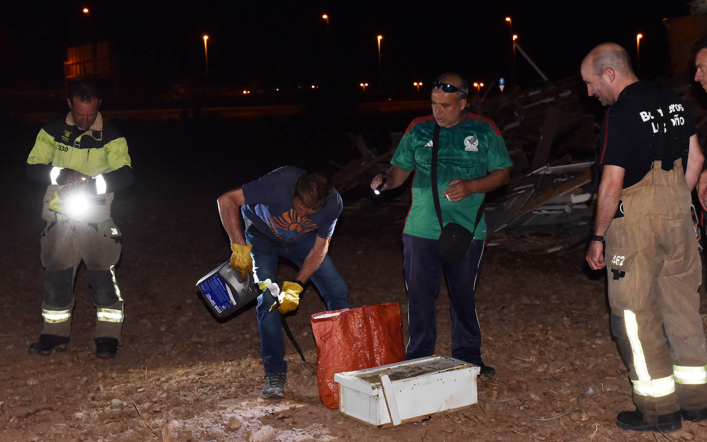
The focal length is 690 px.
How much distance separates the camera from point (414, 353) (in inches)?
179

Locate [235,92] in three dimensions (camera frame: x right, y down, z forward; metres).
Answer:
(-6.56, -7.15, 38.56)

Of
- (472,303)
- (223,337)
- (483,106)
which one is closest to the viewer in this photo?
(472,303)

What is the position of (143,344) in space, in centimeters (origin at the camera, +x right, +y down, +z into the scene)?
(-169, 99, 554)

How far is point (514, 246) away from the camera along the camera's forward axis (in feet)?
27.7

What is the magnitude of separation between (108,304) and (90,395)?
0.90m

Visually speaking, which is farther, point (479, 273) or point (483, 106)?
point (483, 106)

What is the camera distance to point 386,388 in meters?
3.67

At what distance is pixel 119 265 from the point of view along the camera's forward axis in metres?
7.94

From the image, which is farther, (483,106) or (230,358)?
(483,106)

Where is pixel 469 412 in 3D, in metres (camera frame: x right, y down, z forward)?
(0.68, 1.12, 4.04)

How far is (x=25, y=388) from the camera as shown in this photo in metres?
4.54

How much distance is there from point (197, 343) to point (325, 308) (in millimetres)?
1354

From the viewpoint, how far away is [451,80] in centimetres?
426

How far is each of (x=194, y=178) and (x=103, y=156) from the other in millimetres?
9480

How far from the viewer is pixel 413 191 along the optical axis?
448 cm

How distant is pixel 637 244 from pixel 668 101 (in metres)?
0.73

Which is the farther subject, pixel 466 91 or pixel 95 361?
pixel 95 361

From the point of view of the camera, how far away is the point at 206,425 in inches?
155

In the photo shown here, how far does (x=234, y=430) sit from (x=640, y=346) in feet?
7.30

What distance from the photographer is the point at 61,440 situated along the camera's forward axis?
12.4 ft

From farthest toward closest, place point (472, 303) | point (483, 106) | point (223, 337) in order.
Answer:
1. point (483, 106)
2. point (223, 337)
3. point (472, 303)

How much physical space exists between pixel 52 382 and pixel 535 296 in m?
4.28
